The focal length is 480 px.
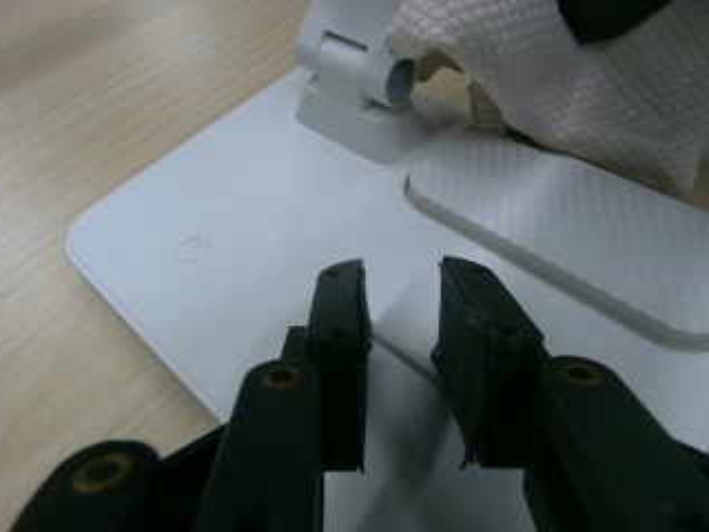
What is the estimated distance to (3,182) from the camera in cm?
19.1

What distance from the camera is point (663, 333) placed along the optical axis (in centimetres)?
10.4

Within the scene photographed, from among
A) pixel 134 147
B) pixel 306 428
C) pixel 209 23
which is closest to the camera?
pixel 306 428

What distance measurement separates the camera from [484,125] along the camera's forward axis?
0.151 metres

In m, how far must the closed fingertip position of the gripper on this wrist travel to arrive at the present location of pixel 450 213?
0.032

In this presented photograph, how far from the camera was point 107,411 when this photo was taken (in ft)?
0.413

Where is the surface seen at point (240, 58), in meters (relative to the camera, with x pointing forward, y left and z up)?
(0.237, 0.056, 0.102)

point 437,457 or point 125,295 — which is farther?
point 125,295

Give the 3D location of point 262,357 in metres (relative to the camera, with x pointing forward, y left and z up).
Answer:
(0.117, 0.022, -0.022)

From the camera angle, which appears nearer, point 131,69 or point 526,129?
point 526,129

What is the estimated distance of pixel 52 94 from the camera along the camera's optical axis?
231 millimetres

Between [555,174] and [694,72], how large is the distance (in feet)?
0.153

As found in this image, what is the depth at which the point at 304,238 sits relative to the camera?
138mm

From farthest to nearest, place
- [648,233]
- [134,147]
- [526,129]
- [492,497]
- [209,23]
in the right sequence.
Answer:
[209,23], [134,147], [526,129], [648,233], [492,497]

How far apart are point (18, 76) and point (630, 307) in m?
0.290

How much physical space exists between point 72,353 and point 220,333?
0.050 m

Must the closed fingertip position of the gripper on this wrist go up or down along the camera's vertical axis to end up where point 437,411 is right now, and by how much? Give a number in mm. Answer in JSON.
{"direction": "down", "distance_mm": 24}

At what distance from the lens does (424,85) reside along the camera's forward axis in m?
0.209

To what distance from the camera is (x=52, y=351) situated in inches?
5.48

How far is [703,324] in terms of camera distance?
0.102 meters

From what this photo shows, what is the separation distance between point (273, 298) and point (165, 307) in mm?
29

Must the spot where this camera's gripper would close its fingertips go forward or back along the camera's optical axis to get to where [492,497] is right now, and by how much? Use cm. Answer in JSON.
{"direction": "back", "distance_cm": 2.1}

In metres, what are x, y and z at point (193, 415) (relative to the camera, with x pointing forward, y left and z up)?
(0.123, 0.041, -0.038)

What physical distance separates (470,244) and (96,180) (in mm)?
145

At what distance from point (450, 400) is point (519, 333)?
0.026 metres

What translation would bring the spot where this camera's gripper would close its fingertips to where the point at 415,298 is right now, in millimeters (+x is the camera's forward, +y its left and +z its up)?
(9, -3, 0)

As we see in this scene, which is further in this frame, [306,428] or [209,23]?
[209,23]
